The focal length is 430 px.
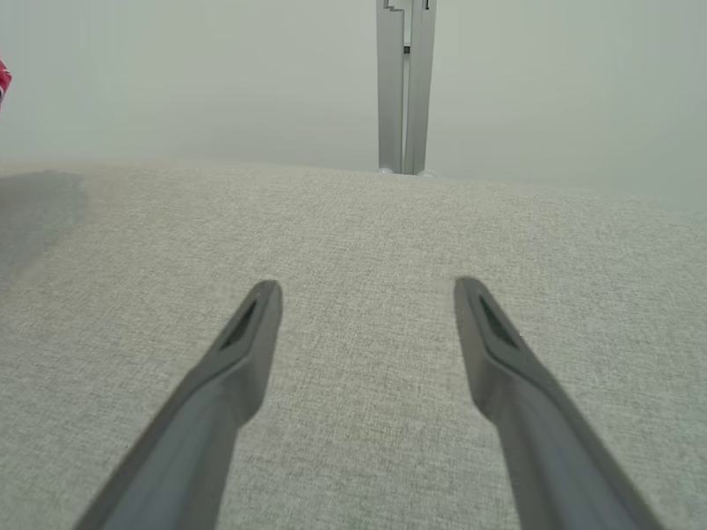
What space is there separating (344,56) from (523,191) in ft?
1.288

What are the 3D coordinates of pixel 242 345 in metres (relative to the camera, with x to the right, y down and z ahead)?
(-0.022, 0.016, 0.087)

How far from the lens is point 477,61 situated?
576 mm

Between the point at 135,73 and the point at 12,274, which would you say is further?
the point at 135,73

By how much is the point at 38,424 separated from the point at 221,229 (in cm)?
15.7

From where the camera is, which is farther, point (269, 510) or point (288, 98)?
point (288, 98)

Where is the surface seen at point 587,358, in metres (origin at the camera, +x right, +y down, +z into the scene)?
(0.108, 0.043, 0.200)

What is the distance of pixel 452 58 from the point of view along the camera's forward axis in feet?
1.908

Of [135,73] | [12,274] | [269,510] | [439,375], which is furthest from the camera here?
[135,73]

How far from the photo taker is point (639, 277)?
248mm

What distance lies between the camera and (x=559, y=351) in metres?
0.203

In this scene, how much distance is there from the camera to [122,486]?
0.192 ft

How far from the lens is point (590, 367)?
196 mm

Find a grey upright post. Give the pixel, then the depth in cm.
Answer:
[407,59], 60.1 cm

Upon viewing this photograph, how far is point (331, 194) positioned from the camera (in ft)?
1.131

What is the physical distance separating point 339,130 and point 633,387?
58.3cm

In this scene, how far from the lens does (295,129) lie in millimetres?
705

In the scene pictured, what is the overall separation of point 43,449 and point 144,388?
4.4 centimetres
